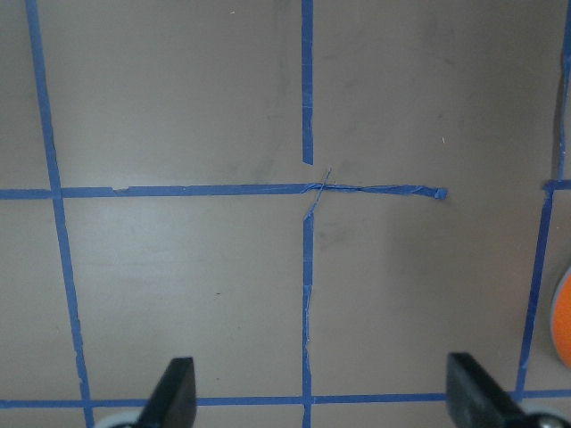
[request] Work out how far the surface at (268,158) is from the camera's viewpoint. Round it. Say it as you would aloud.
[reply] thirty-nine centimetres
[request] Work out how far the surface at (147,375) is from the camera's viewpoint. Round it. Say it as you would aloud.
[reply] forty-five centimetres
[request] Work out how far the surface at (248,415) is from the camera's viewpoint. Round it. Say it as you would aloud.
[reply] forty-six centimetres
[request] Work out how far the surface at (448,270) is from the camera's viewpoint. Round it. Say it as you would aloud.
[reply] forty-two centimetres
